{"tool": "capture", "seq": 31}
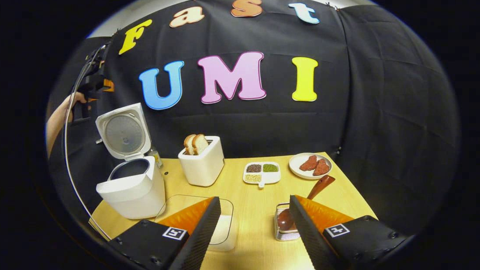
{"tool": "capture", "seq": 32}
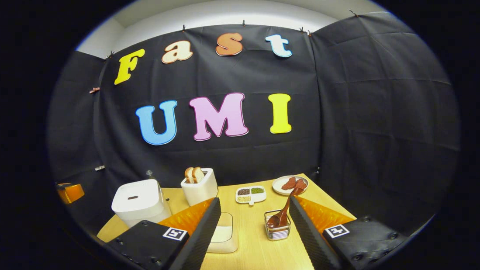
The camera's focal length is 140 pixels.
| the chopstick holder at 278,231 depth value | 0.31 m |
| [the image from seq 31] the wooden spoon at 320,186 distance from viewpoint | 0.24 m |
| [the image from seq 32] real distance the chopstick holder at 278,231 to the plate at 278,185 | 0.42 m |
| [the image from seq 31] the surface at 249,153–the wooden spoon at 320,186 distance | 0.61 m |
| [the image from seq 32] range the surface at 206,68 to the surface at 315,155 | 1.10 m |
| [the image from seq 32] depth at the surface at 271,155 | 0.96 m |
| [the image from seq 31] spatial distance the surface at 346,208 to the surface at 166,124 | 0.98 m |
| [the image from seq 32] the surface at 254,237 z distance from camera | 0.36 m |
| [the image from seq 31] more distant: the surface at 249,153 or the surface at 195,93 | the surface at 249,153 |
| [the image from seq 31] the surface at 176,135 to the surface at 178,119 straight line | 0.11 m |
